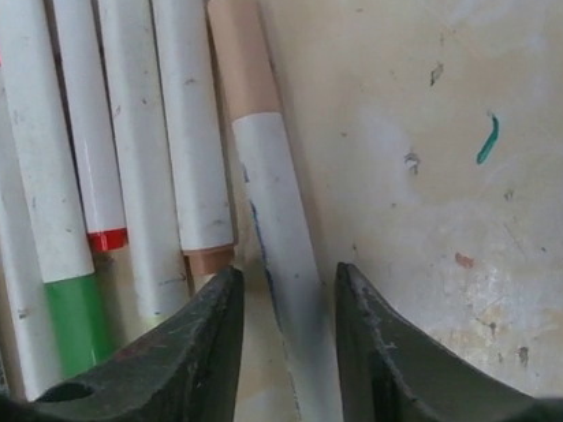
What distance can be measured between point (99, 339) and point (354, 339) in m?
0.077

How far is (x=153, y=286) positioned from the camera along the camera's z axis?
15.0 centimetres

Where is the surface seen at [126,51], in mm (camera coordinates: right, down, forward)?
(-39, -40, 150)

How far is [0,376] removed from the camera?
155 mm

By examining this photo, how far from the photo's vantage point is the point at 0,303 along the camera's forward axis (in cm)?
16.0

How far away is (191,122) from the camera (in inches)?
5.90

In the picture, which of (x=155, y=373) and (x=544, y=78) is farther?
(x=544, y=78)

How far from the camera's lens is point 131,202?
152mm

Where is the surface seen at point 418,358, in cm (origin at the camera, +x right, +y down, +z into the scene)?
(2.2, 2.3, 9.2)

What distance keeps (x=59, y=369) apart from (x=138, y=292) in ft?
0.089

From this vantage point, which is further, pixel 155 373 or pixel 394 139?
pixel 394 139

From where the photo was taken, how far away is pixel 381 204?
0.150m

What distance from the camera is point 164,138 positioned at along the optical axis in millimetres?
155

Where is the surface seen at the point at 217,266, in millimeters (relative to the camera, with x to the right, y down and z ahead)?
(-16, 14, 150)

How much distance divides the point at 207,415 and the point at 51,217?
8.4 centimetres

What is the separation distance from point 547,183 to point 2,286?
0.474 feet

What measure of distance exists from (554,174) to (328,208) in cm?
5.8

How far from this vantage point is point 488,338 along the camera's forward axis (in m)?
0.149

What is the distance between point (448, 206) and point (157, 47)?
85 mm

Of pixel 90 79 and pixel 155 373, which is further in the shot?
pixel 90 79

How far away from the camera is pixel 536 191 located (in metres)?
0.146
